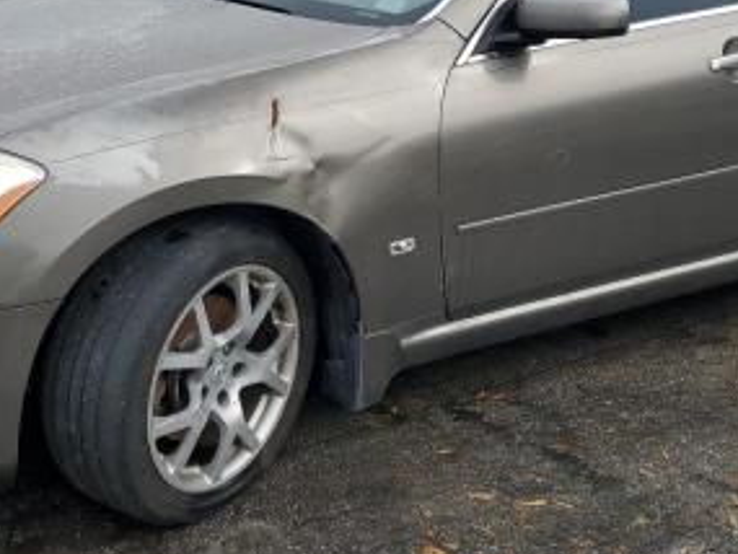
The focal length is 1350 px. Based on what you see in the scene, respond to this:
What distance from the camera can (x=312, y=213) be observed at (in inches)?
122

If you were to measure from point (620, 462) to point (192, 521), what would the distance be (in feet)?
3.64

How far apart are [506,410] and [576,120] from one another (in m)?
0.84

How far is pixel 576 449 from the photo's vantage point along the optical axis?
357 cm

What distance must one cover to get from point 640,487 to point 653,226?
776 mm

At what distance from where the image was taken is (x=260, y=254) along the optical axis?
308cm

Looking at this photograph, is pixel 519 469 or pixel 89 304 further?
pixel 519 469

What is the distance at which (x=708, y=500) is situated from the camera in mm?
3326

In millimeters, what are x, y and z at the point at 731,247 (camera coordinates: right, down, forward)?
(1080, -90, 4019)

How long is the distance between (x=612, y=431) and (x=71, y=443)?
1490 millimetres

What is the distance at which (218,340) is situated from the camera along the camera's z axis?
3.09m

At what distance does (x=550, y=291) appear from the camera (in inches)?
143

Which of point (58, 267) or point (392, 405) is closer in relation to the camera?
point (58, 267)

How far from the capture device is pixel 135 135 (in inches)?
114

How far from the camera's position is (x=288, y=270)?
3160 mm

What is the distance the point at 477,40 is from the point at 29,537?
1.59m

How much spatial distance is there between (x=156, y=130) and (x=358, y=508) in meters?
1.04

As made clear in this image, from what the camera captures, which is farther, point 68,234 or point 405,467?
point 405,467

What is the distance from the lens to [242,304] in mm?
3113

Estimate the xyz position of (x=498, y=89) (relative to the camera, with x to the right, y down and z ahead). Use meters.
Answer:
(0.33, -0.47, 3.38)

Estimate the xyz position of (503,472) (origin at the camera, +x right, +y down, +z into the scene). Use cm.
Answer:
(34, 49, 345)
